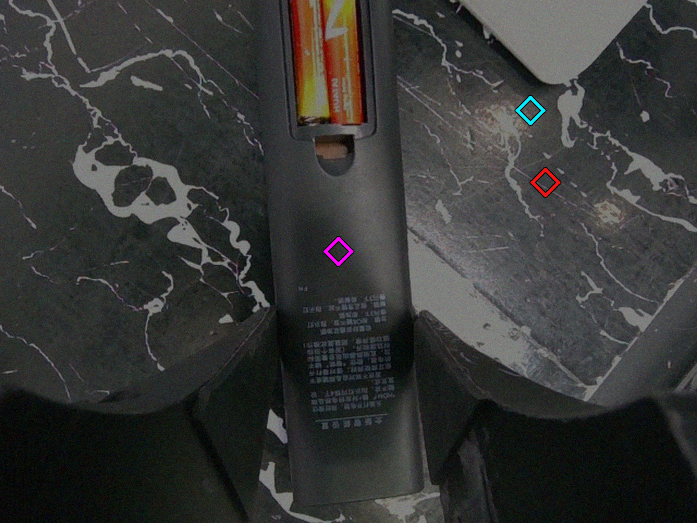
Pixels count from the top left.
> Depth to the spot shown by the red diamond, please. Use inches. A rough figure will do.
about 6 inches
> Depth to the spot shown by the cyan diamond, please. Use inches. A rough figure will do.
about 6 inches
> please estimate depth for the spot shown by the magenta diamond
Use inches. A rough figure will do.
about 5 inches
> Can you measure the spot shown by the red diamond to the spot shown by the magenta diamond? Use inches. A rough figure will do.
about 3 inches
